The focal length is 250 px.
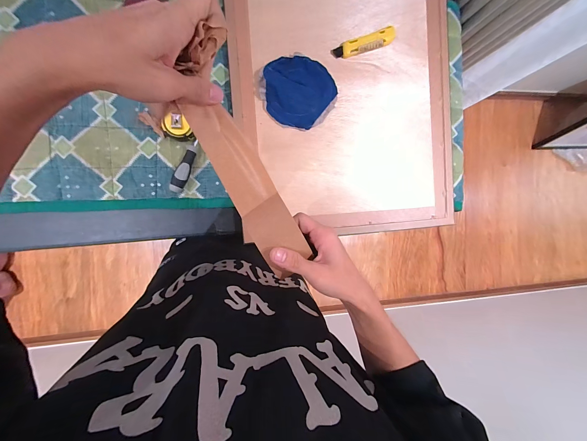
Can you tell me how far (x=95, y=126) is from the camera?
49.8cm

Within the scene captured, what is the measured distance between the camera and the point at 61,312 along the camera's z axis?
118.8cm

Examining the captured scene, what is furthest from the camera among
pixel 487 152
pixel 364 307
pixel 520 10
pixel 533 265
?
pixel 533 265

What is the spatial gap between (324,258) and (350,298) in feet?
0.178

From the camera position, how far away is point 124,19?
0.546 ft

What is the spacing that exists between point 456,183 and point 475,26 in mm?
424

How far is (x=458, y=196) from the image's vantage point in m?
0.628

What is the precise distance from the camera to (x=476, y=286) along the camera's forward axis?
5.174 feet

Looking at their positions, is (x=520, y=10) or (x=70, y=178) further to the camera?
(x=520, y=10)

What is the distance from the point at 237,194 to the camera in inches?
10.77

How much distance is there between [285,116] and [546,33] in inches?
33.27

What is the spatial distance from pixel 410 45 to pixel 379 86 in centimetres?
12.7

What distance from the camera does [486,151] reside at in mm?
1453

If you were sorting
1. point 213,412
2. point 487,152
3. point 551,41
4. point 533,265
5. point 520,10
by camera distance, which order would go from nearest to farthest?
1. point 213,412
2. point 520,10
3. point 551,41
4. point 487,152
5. point 533,265

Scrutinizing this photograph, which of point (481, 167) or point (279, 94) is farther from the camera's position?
point (481, 167)

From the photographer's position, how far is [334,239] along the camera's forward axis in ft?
0.930

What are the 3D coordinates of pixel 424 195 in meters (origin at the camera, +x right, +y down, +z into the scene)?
(0.316, -0.062, 0.608)

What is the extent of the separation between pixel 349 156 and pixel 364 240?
915 millimetres

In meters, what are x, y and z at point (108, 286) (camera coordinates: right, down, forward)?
(-0.900, 0.319, 1.219)

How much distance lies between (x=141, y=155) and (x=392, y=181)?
55.7cm

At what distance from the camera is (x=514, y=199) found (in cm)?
154.9

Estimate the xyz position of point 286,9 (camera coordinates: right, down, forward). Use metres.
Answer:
(-0.015, -0.444, 0.529)

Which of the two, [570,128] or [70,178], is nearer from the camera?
[70,178]
